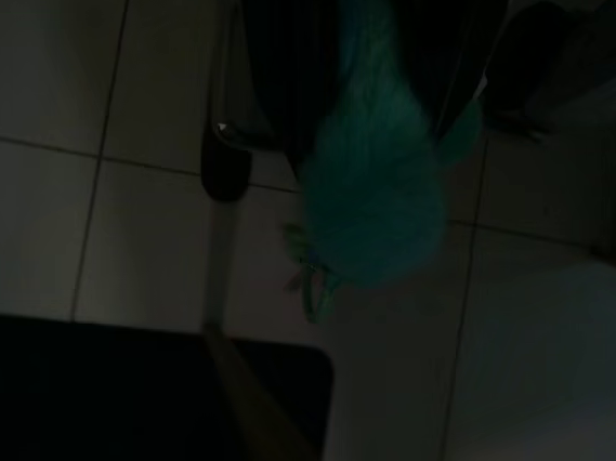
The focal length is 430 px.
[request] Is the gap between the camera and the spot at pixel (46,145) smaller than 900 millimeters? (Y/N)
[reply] Y
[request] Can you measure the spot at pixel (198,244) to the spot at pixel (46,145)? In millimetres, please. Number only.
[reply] 240
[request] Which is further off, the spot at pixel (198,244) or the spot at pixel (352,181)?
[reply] spot at pixel (198,244)
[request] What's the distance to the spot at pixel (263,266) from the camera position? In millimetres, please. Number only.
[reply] 632
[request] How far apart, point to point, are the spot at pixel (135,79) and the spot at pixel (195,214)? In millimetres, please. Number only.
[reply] 202
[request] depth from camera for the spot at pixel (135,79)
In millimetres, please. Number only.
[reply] 603
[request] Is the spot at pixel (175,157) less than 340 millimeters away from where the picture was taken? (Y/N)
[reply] N
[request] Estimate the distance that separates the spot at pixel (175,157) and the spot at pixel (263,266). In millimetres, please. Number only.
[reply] 199
